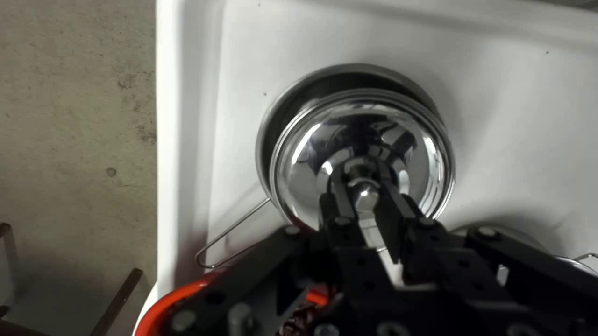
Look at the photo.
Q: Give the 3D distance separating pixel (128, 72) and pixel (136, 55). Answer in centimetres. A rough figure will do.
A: 6 centimeters
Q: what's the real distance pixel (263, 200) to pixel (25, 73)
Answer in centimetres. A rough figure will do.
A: 114 centimeters
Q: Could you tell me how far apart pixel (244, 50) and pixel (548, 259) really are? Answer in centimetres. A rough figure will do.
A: 16 centimeters
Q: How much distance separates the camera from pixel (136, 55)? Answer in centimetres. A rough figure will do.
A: 94 centimeters
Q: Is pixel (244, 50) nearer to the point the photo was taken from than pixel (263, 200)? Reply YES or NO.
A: YES
